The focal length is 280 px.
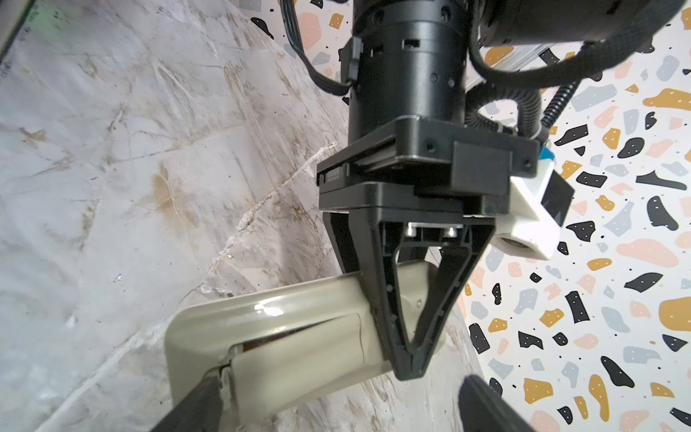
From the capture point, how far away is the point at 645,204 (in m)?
0.522

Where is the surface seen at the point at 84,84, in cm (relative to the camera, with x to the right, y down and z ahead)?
(-20.0, -9.4, 22.0)

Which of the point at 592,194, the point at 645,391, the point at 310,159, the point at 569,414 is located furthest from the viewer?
the point at 592,194

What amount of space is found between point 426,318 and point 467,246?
0.038m

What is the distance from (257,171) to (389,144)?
0.252m

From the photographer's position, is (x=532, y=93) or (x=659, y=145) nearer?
(x=532, y=93)

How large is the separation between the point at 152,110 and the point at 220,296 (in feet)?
0.550

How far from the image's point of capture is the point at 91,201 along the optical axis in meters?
0.187

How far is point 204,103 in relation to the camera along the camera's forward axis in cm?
31.1

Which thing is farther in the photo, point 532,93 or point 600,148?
point 600,148

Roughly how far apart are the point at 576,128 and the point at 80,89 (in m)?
0.807

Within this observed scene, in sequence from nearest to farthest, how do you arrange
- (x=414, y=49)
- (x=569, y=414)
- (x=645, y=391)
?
(x=414, y=49) → (x=645, y=391) → (x=569, y=414)

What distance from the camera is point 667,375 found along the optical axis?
45.2cm

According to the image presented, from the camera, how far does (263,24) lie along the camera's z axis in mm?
555

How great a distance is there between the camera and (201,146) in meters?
0.280

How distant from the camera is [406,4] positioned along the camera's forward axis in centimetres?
12.2

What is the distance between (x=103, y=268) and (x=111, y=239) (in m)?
0.019

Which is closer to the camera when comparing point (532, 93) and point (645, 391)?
point (532, 93)

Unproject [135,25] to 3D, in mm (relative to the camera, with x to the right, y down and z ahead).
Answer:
(-208, -176, 287)

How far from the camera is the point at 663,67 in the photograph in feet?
1.814

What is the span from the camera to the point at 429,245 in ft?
0.425

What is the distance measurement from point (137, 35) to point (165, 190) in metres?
0.164

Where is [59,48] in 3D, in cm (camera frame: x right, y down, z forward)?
(-21.7, -11.8, 21.8)
